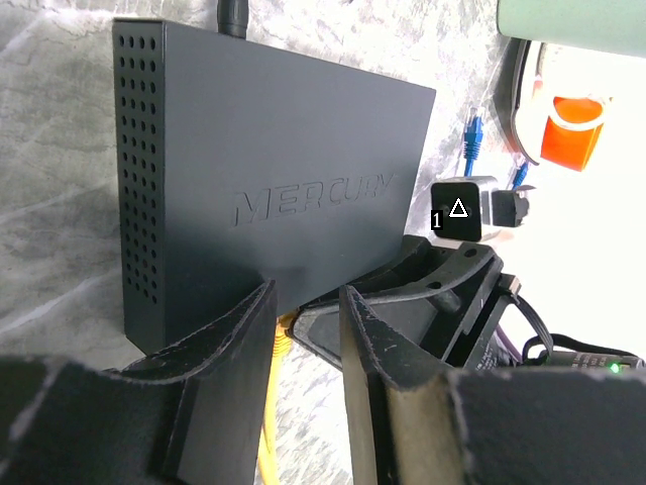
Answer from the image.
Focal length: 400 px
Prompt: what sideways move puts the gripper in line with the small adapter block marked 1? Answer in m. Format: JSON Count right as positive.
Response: {"right_m": 0.097}

